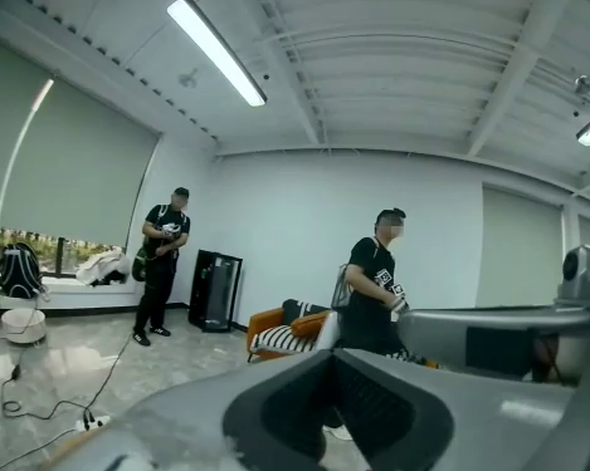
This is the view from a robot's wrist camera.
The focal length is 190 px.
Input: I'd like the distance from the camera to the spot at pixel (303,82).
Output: Roughly 1.67 m.
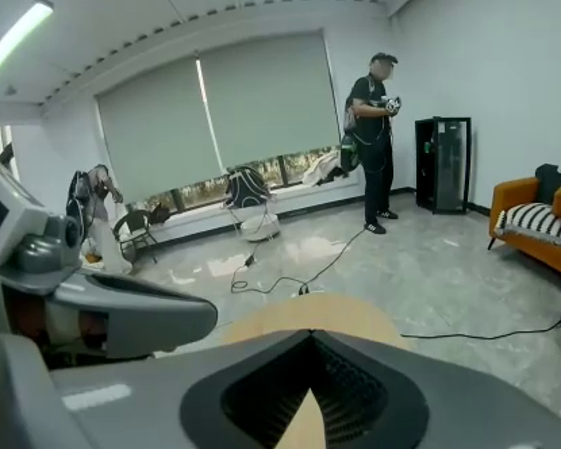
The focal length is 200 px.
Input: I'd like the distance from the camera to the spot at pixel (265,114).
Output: Roughly 2.56 m.
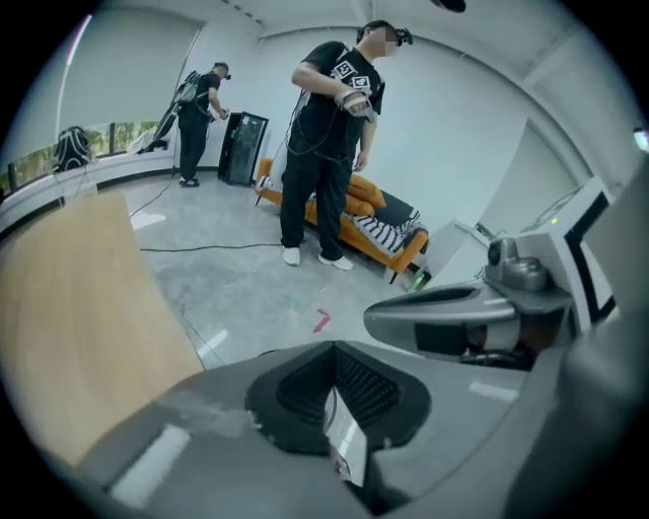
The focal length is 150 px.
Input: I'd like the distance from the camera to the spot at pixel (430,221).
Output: Roughly 1.48 m.
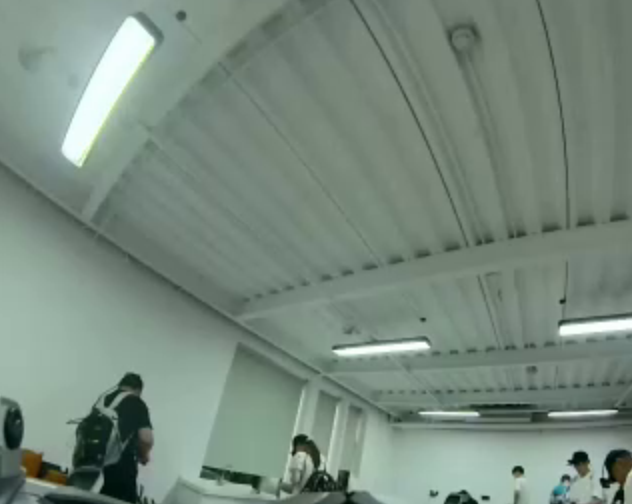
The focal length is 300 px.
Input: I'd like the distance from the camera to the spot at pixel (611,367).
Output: Roughly 2.71 m.
